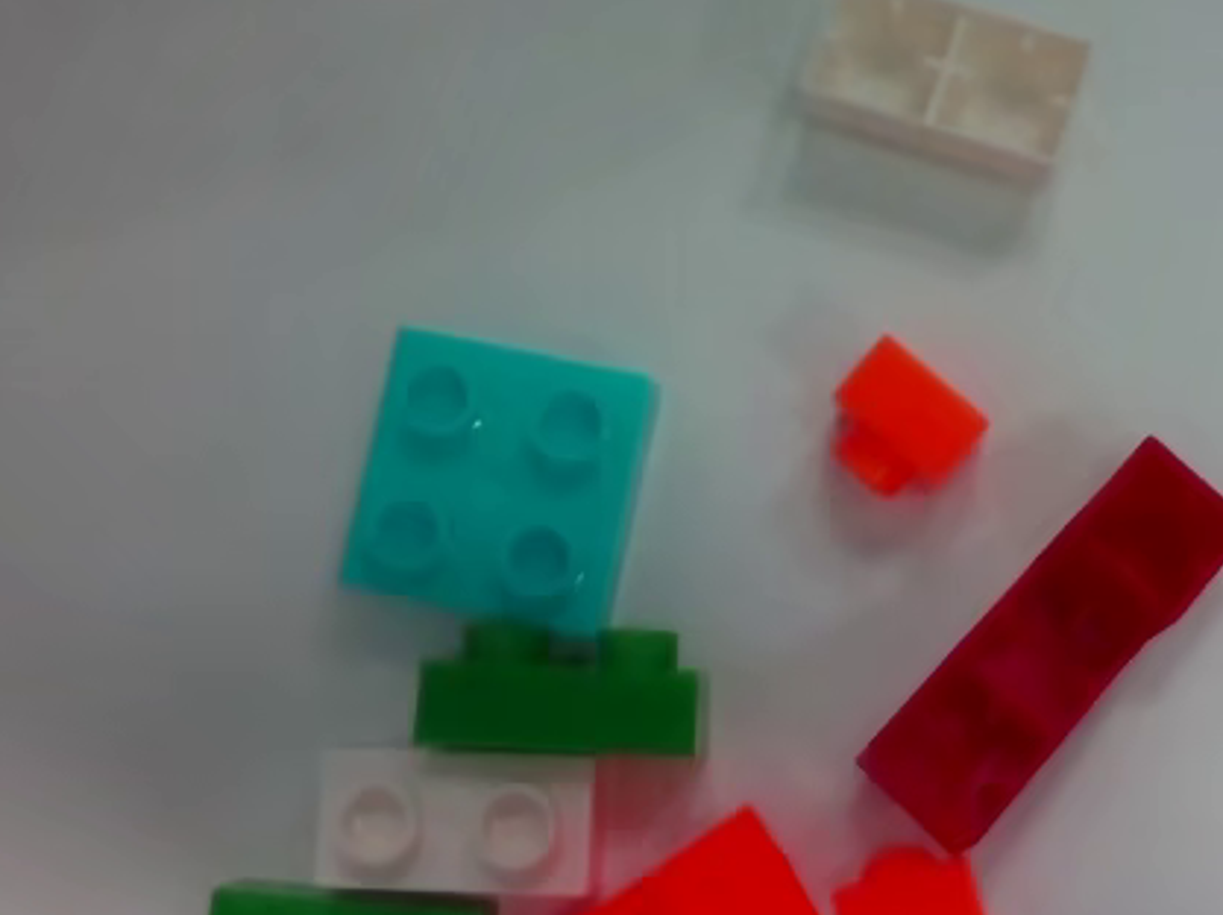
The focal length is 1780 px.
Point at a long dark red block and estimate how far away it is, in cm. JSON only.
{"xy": [1057, 640], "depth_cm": 19.5}
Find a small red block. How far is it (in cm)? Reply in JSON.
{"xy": [910, 409], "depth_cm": 19.5}
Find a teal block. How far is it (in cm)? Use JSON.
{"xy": [505, 482], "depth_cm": 20.3}
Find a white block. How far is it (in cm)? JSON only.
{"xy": [942, 83], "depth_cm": 20.4}
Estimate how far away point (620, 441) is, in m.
0.202
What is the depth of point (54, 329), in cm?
21.8
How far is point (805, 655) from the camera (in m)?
0.206
